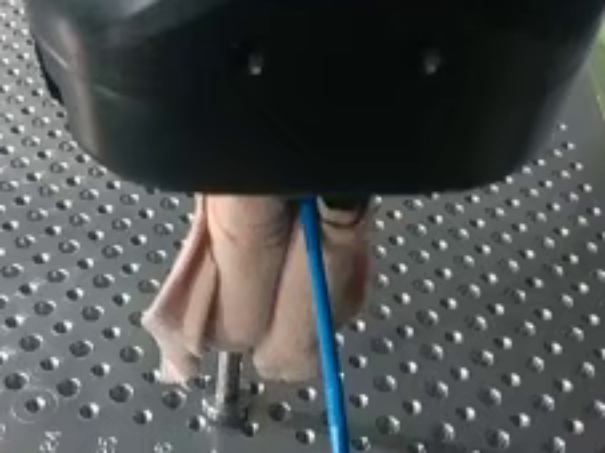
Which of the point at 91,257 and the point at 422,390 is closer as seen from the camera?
the point at 422,390

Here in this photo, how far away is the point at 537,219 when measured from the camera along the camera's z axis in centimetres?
41.4

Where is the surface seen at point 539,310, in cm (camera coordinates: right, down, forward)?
(10.2, 3.7, 36.1)

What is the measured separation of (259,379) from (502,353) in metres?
0.101

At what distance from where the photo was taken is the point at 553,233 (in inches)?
16.01

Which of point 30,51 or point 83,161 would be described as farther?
point 30,51

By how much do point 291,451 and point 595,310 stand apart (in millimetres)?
159

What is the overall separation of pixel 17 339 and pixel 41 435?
0.162ft

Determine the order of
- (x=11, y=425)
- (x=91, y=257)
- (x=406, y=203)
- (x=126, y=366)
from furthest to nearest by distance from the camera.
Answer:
(x=406, y=203), (x=91, y=257), (x=126, y=366), (x=11, y=425)

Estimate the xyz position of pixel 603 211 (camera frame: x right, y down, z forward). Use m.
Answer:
(0.150, -0.007, 0.426)

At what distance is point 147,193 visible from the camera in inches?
15.63

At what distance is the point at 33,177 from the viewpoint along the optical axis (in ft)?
1.304

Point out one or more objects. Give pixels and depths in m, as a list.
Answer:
- post (227, 390): 0.286 m

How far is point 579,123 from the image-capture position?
495 mm

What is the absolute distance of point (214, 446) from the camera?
282mm

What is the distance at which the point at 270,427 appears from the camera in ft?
0.957

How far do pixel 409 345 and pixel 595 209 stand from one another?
151 millimetres

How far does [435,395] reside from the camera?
32.0cm
